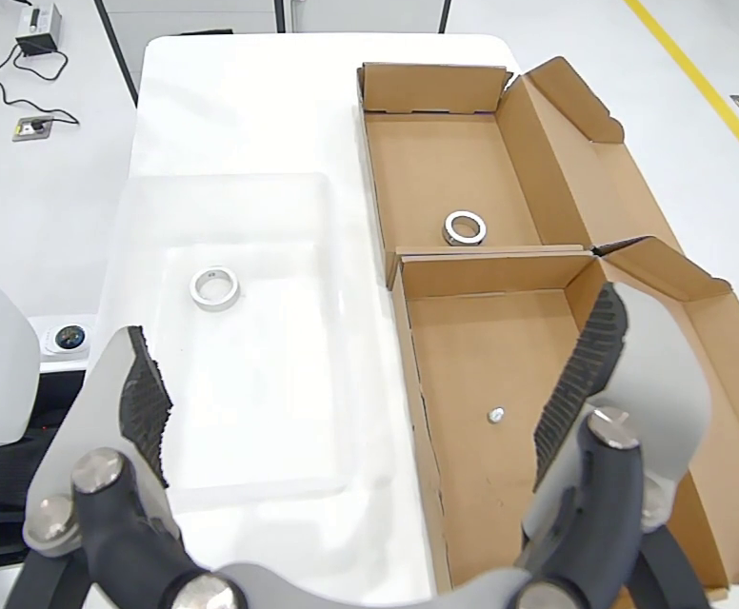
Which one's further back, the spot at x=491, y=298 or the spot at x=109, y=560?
spot at x=491, y=298

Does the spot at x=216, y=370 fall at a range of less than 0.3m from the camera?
No.

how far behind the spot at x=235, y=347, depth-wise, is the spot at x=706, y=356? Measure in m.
0.083

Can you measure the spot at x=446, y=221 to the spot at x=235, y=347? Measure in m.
0.276

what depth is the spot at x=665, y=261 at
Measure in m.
0.499

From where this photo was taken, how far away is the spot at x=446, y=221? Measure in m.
0.545

